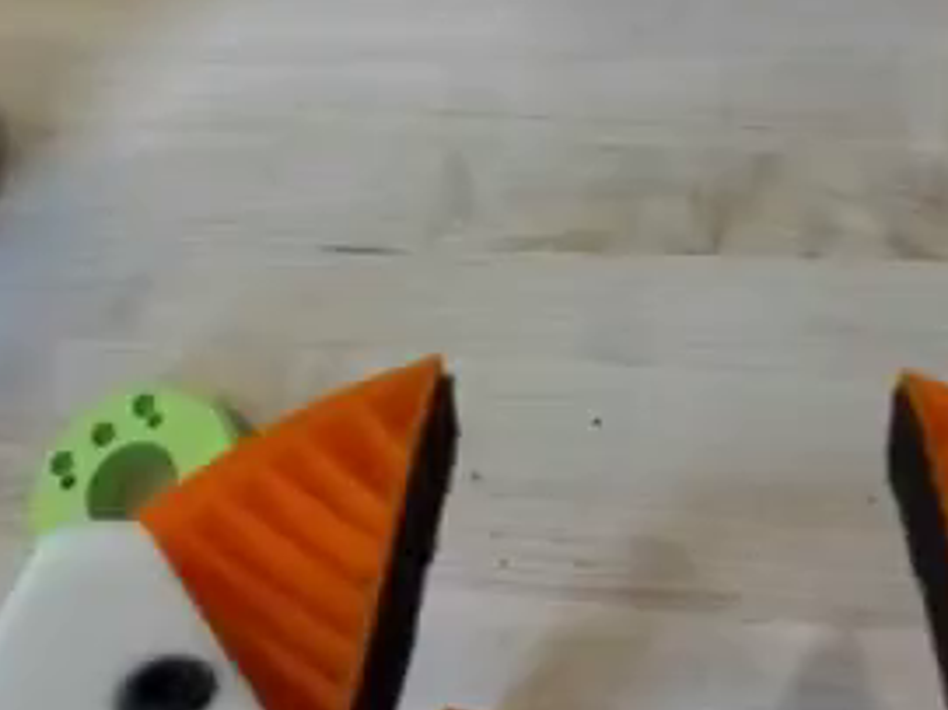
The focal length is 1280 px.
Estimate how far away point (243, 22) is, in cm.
58.4
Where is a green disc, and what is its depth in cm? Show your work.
Pixel: (152, 431)
Opposite edges: (29, 518), (202, 399)
Apparent size = √((202 - 29)² + (518 - 399)²) = 210 px
Actual size ≈ 8.3 cm
Depth = focal length · actual size / apparent size = 1280 · 8.3 / 210 = 50.6 cm
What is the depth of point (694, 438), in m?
0.467
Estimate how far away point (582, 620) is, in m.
0.452
